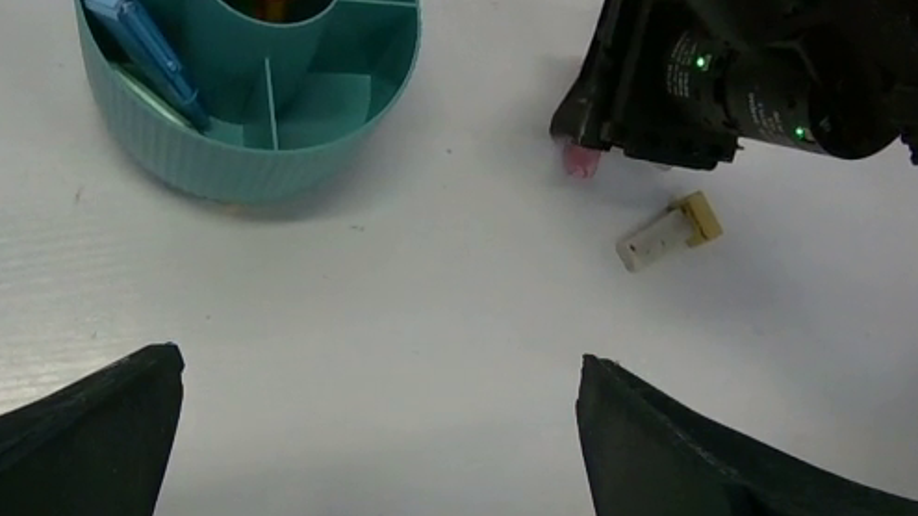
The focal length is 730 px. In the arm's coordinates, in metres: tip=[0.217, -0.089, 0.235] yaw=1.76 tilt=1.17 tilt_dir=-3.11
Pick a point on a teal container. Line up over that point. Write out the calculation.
Teal container: at (353, 41)
Spot straight below the gripper: (232, 431)
Gap right in the picture ≈ 0.037 m
Gap up in the picture ≈ 0.184 m
Picture right, in the arm's axes = (cos(yaw), sin(yaw)) = (cos(1.76), sin(1.76)) = (-0.188, 0.982)
Picture up, in the arm's axes = (-sin(yaw), cos(yaw)) = (-0.982, -0.188)
Move = gap right × picture right + gap up × picture up = 0.037 × (-0.188, 0.982) + 0.184 × (-0.982, -0.188) = (-0.188, 0.002) m
Goal = tip + move = (0.217, -0.089) + (-0.188, 0.002) = (0.029, -0.087) m
Distance to move = √((-0.188)² + 0.002²) = 0.188 m
Lined up to begin with (within 0.02 m)? 0.188 ≥ 0.02, so no
